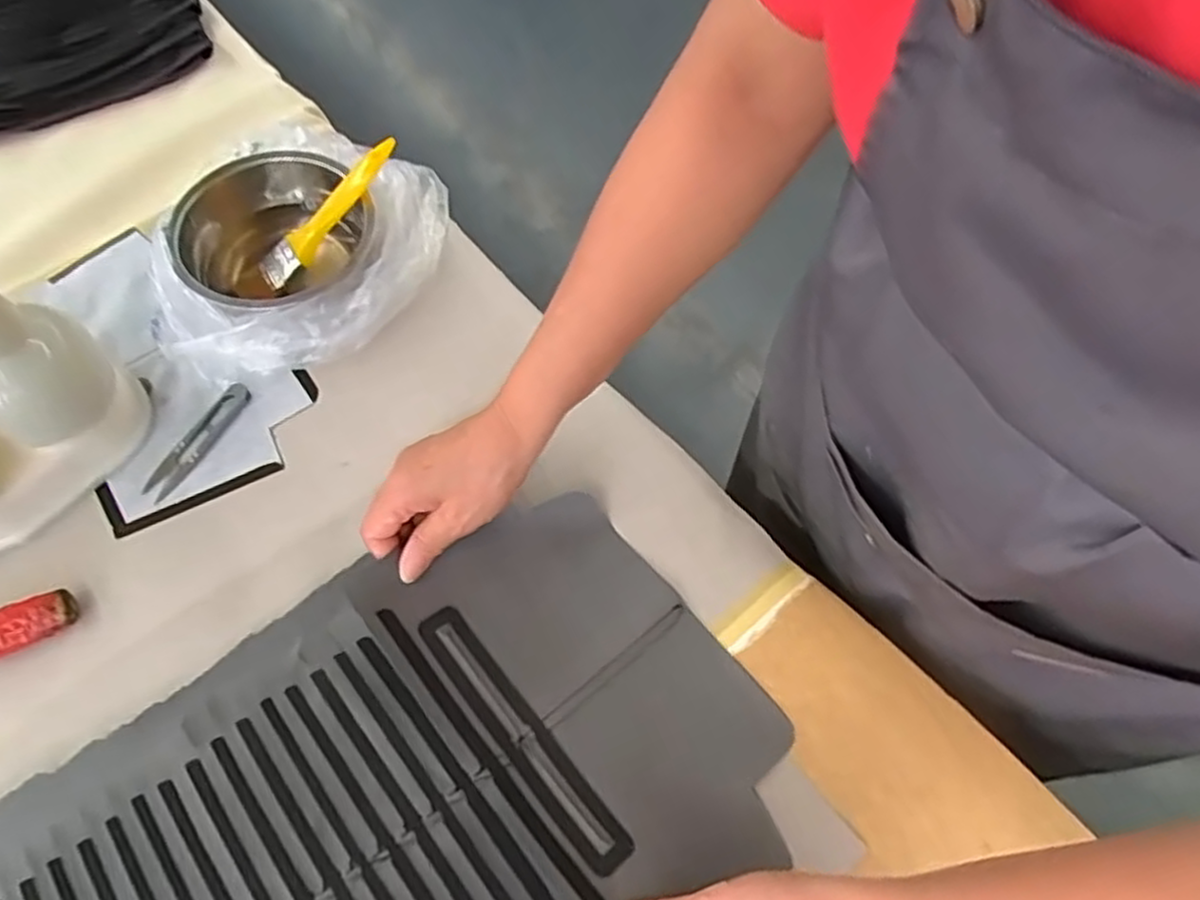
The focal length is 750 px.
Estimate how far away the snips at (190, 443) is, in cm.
55.6
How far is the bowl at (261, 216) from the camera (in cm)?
58.7
